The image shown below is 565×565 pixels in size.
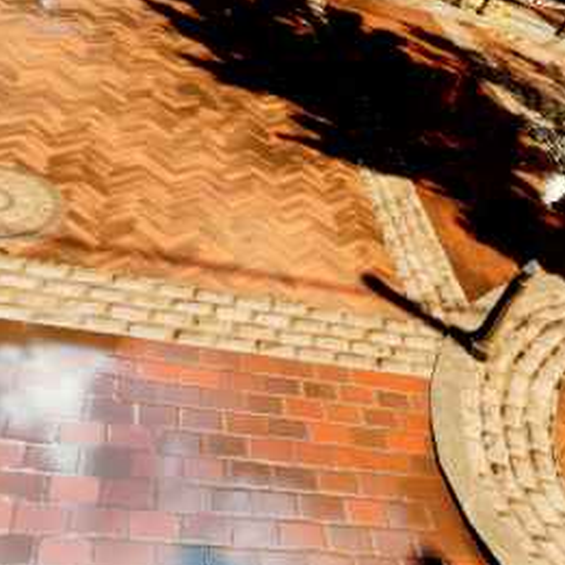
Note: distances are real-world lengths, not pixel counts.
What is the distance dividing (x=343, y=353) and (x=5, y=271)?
232 centimetres

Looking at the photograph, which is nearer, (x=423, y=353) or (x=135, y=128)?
(x=423, y=353)

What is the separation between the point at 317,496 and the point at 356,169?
13.8 feet

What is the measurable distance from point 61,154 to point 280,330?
2514mm

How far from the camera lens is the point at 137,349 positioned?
4344 mm

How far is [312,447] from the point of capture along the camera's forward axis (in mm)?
4131

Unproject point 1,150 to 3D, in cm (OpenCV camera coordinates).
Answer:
(-227, -107, 564)

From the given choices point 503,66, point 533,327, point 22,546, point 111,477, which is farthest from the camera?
point 503,66

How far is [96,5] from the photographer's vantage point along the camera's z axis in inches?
348

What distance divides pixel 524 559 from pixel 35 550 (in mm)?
2558

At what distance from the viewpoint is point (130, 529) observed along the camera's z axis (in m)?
3.40

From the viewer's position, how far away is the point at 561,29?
15315mm

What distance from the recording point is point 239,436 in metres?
4.04

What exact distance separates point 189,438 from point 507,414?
2282mm

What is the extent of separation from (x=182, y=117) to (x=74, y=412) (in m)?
4.00

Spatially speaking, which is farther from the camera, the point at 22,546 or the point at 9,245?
the point at 9,245

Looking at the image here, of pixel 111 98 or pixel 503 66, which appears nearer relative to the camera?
pixel 111 98

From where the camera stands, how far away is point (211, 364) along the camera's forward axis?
4.42 meters

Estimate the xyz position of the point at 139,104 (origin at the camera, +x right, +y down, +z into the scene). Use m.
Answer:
(-1.43, -1.80, 7.00)

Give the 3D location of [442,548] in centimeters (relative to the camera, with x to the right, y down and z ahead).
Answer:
(89, 147, 383)

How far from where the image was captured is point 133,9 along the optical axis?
359 inches

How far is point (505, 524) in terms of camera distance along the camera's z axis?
401 cm

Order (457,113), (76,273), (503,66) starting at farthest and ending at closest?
1. (503,66)
2. (457,113)
3. (76,273)
